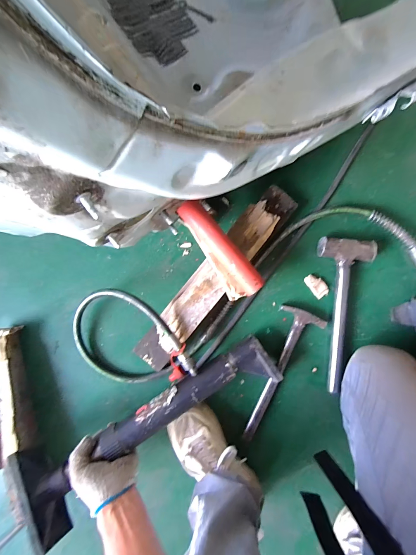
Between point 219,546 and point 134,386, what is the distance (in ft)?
1.130

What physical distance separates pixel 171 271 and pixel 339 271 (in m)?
0.359

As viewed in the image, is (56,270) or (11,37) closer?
(11,37)

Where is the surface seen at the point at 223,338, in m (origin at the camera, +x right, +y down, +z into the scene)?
(0.035, 0.135, 0.563)

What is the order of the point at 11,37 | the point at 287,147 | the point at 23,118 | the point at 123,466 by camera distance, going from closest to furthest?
the point at 11,37
the point at 23,118
the point at 287,147
the point at 123,466

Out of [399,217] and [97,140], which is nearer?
[97,140]

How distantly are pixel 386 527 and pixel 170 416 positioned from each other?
0.347m

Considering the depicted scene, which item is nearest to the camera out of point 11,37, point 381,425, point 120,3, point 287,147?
point 11,37

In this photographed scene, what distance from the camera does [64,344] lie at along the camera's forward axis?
0.595 meters

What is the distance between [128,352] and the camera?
574mm

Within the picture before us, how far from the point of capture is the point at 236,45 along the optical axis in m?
0.535

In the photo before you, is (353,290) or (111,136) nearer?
(111,136)

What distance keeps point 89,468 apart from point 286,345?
16.60 inches

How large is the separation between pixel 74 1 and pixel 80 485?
75.0 centimetres

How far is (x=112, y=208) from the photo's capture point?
238mm

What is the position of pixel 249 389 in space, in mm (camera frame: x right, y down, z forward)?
(91, 246, 558)

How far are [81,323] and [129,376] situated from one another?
0.511ft

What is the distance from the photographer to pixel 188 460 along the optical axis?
0.499 metres

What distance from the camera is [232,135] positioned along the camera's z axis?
0.189 meters

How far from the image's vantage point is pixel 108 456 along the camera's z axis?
453mm

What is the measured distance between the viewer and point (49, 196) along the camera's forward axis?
175 millimetres

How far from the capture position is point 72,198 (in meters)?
0.187

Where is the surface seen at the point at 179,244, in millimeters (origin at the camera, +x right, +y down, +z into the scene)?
(-64, -73, 576)
